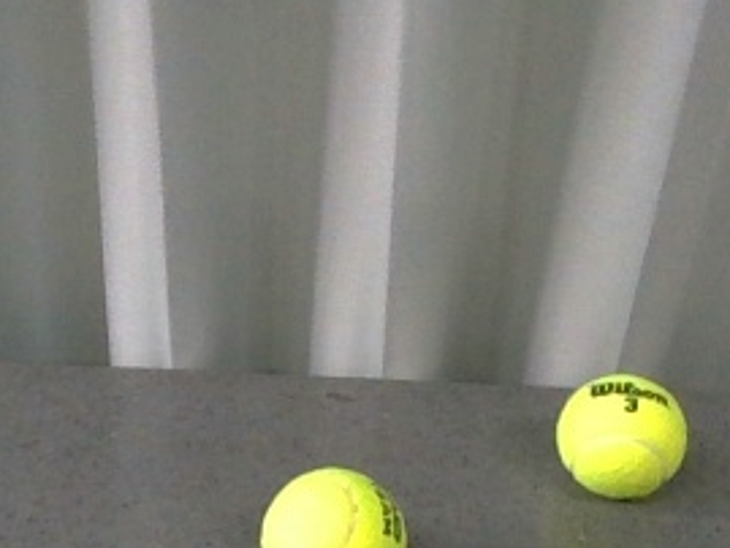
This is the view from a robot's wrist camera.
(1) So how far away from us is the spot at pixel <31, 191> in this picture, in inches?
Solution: about 26.5 in
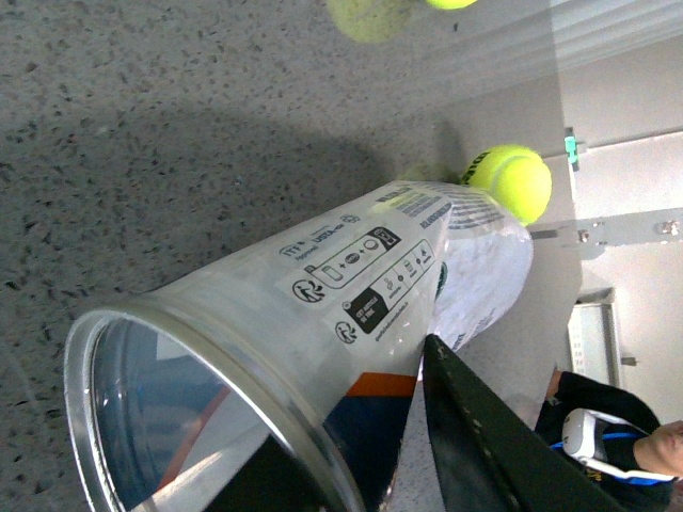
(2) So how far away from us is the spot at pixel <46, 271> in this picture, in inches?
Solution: about 4.0 in
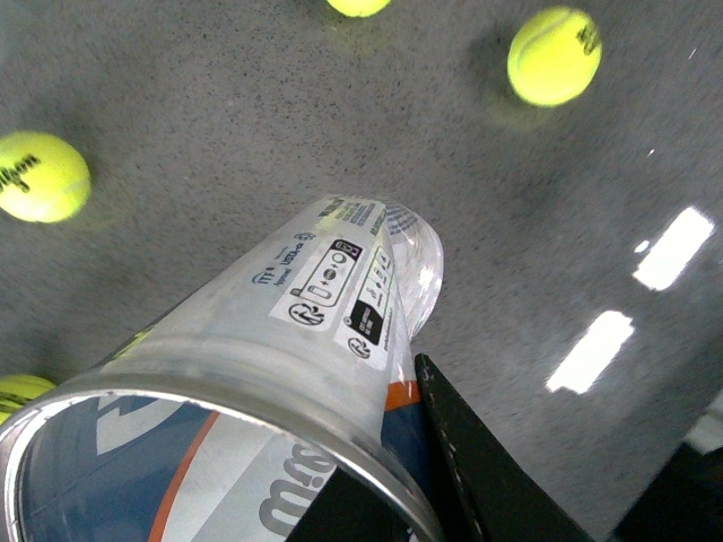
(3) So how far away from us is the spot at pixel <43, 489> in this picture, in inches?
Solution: about 3.1 in
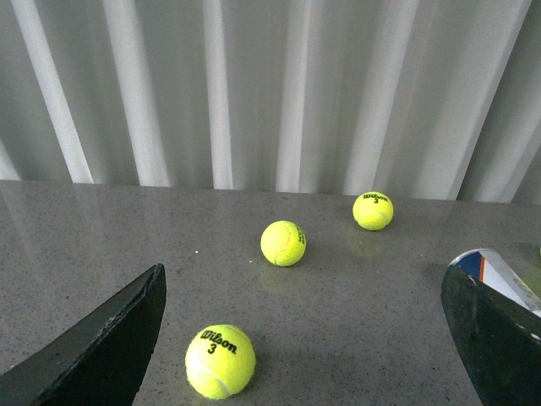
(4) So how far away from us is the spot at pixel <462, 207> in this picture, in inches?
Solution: about 27.7 in
